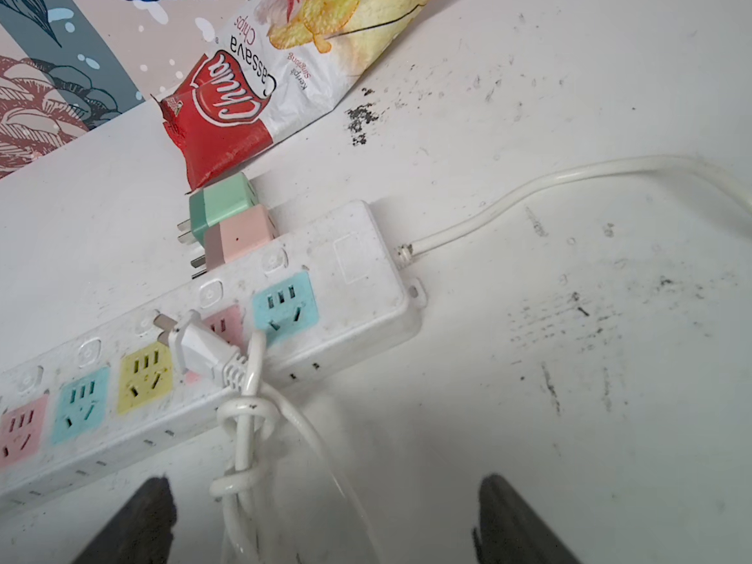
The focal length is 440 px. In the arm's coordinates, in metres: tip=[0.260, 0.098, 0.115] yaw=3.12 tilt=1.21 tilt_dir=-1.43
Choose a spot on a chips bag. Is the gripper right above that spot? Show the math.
Chips bag: pixel (296, 54)
Going straight down, the gripper lands at: (427, 559)
Offset right in the image ≈ -0.046 m
Offset up in the image ≈ 0.320 m
Image right, in the arm's axes = (cos(yaw), sin(yaw)) = (cos(3.12), sin(3.12)) = (-1.000, 0.022)
Image up, in the arm's axes = (-sin(yaw), cos(yaw)) = (-0.022, -1.000)
Move = offset right * image right + offset up * image up = -0.046 * (-1.000, 0.022) + 0.320 * (-0.022, -1.000) = (0.039, -0.321) m
New position = tip + move = (0.260, 0.098) + (0.039, -0.321) = (0.299, -0.223) m
Length of the move = sqrt(0.039^2 + (-0.321)^2) = 0.323 m
Lined up (within 0.02 m)? 0.323 >= 0.02, so no
